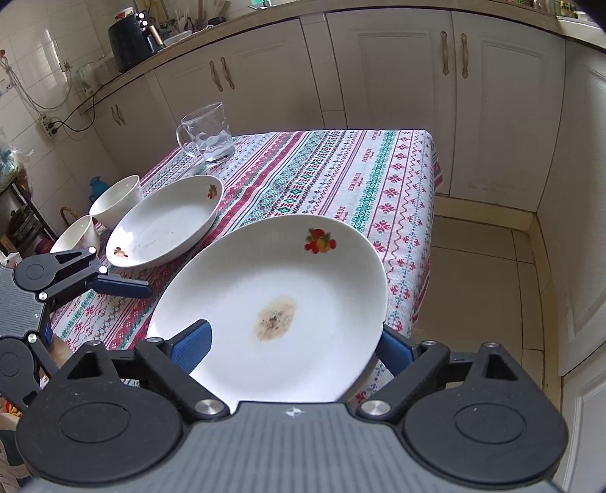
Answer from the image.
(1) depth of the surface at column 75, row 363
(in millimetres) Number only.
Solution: 67
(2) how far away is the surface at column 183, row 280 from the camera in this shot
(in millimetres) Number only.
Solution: 212
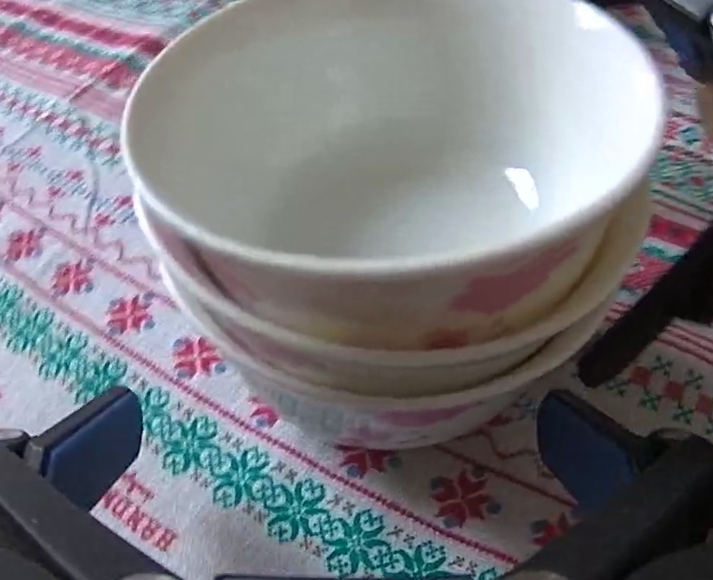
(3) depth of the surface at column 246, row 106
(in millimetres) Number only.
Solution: 159
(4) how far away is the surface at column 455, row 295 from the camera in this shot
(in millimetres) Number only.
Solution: 101
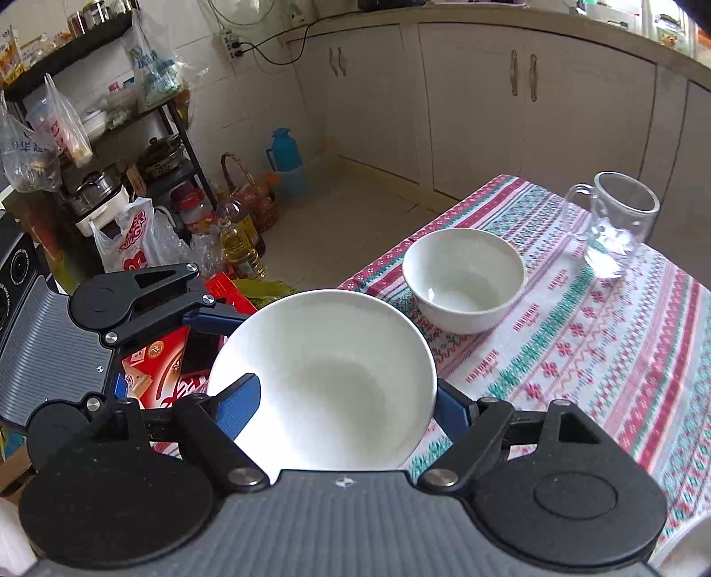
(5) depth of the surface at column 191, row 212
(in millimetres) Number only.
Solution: 1258
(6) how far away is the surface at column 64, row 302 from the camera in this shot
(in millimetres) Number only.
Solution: 136
